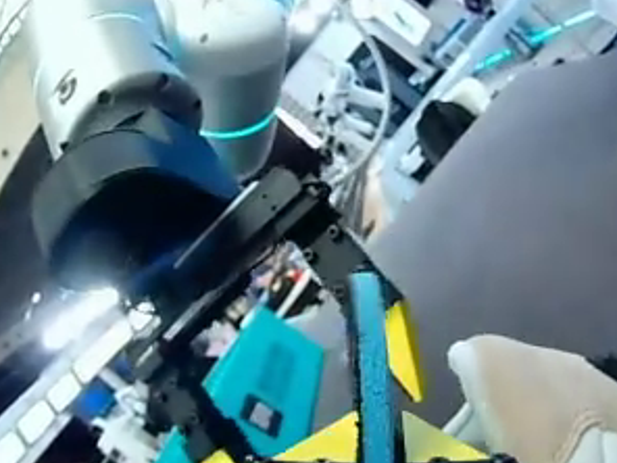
The distance from the surface at x=36, y=401 to the surface at x=69, y=309 is 1.5 meters.
The estimated depth of the surface at x=528, y=355 from the camera is 0.1 meters.
The depth of the surface at x=69, y=309 exceeds that of the surface at x=445, y=184 by 4.8 meters.
